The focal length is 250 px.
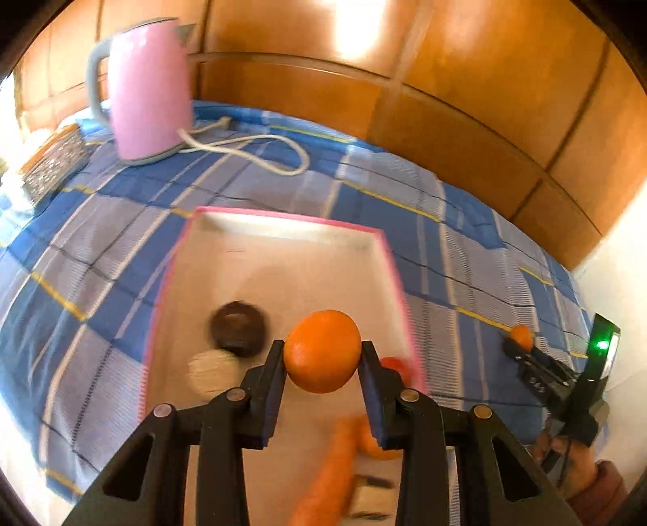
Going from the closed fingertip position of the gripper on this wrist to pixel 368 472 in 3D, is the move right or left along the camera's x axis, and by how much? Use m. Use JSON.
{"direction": "right", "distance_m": 0.034}

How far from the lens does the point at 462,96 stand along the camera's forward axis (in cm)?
29.6

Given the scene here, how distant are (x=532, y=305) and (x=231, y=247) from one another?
1.373 feet

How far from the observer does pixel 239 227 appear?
22.9 cm

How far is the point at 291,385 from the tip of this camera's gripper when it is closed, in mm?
57

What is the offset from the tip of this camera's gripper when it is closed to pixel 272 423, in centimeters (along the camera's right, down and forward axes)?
(-1.7, 1.5, -5.4)

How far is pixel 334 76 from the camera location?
32.6 centimetres

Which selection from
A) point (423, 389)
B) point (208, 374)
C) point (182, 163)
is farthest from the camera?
point (182, 163)

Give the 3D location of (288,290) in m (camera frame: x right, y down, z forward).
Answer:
(-0.028, 0.008, 0.212)

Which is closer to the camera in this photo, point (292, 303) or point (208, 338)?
point (208, 338)

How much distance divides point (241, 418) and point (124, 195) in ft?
1.082

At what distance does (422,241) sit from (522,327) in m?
0.180

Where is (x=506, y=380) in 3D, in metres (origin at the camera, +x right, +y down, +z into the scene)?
(0.214, 0.114, 0.211)

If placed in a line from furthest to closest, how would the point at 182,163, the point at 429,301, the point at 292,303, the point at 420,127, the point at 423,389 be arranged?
the point at 420,127, the point at 182,163, the point at 429,301, the point at 292,303, the point at 423,389

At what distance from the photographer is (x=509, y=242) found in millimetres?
383

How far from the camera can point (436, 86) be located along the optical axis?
0.298m

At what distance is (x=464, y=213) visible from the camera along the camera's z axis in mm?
377

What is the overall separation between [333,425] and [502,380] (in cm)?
20.4

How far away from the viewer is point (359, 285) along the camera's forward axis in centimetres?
23.4

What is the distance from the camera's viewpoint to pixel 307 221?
0.235m

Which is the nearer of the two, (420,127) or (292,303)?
(292,303)

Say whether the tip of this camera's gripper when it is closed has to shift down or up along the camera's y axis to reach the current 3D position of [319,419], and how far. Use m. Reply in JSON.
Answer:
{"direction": "down", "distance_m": 0.062}

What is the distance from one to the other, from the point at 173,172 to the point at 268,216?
18.9cm

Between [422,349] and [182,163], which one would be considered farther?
[182,163]

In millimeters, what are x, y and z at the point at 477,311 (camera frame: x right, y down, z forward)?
(195, 37, 265)

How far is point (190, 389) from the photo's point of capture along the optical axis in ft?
0.472
